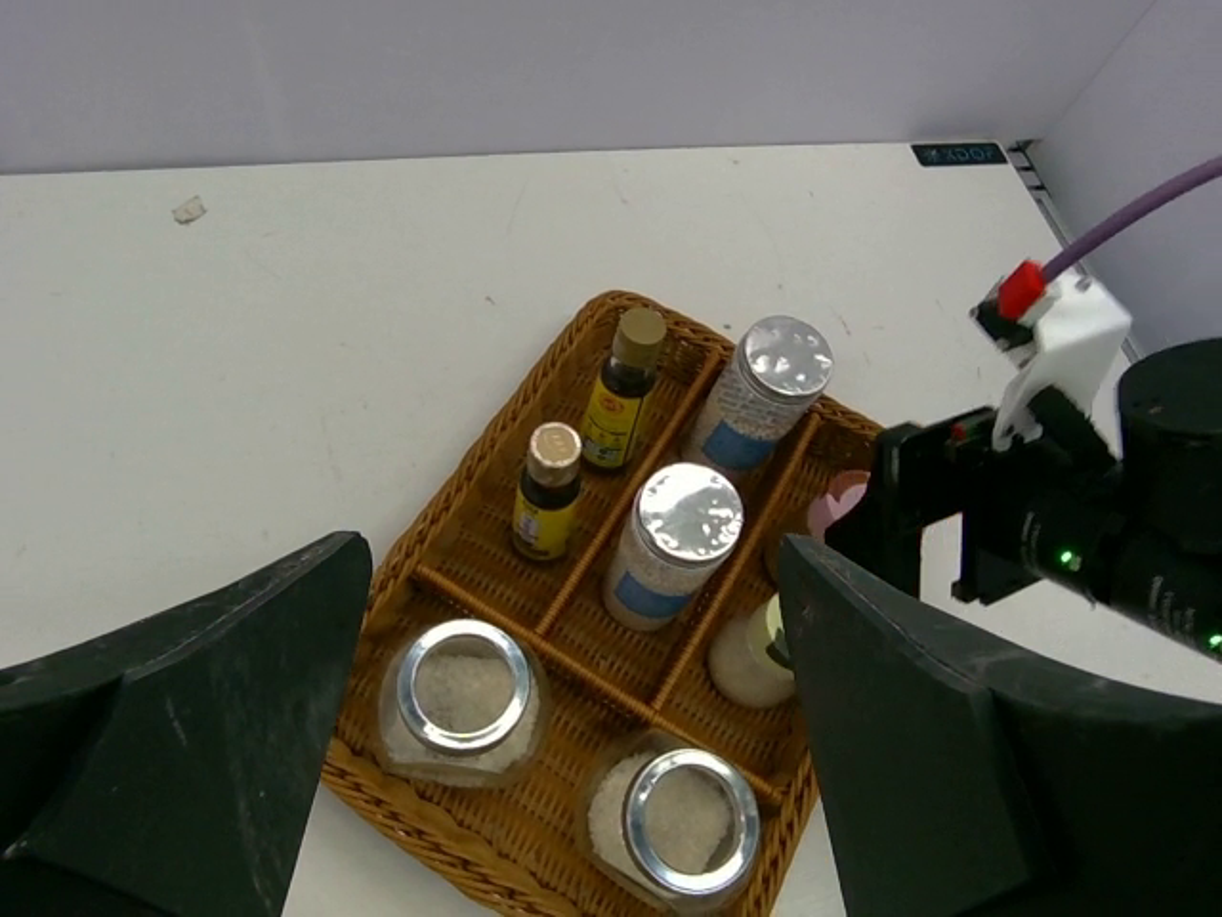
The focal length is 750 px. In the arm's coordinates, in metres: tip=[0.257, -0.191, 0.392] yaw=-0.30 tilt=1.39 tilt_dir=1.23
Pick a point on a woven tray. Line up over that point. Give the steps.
Woven tray: at (503, 845)
Spot straight below the gripper: (494, 746)
Offset right in the image ~ 0.014 m
Offset up in the image ~ -0.042 m
Image right, in the arm's axes = (cos(yaw), sin(yaw)) = (cos(-0.30), sin(-0.30)) = (0.955, -0.296)
Image up, in the arm's axes = (-sin(yaw), cos(yaw)) = (0.296, 0.955)
Move = offset right * image right + offset up * image up = 0.014 * (0.955, -0.296) + (-0.042) * (0.296, 0.955) = (0.001, -0.044) m
New position = tip + move = (0.257, -0.191) + (0.001, -0.044) = (0.258, -0.235) m
Distance to move = sqrt(0.001**2 + (-0.044)**2) = 0.044 m
Lined up before moving (within 0.02 m)? 0.044 >= 0.02, so no
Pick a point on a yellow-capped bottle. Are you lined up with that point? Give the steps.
Yellow-capped bottle: at (625, 381)
Spot straight below the gripper: (494, 746)
Offset right in the image ~ 0.066 m
Offset up in the image ~ 0.215 m
Image right, in the arm's axes = (cos(yaw), sin(yaw)) = (cos(-0.30), sin(-0.30)) = (0.955, -0.296)
Image up, in the arm's axes = (-sin(yaw), cos(yaw)) = (0.296, 0.955)
Move = offset right * image right + offset up * image up = 0.066 * (0.955, -0.296) + 0.215 * (0.296, 0.955) = (0.127, 0.186) m
New position = tip + move = (0.257, -0.191) + (0.127, 0.186) = (0.384, -0.005) m
Distance to move = sqrt(0.127**2 + 0.186**2) = 0.225 m
Lined up (within 0.02 m)? 0.225 >= 0.02, so no
